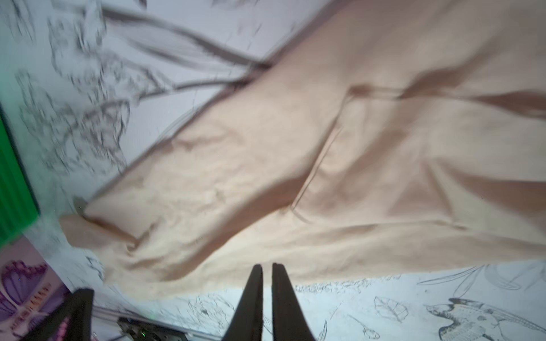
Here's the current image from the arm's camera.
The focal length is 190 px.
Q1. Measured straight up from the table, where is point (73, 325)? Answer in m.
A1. 0.111 metres

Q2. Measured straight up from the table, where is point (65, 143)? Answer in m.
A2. 0.000 metres

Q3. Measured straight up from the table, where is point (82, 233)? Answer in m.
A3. 0.022 metres

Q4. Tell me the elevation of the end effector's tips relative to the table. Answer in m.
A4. 0.112 metres

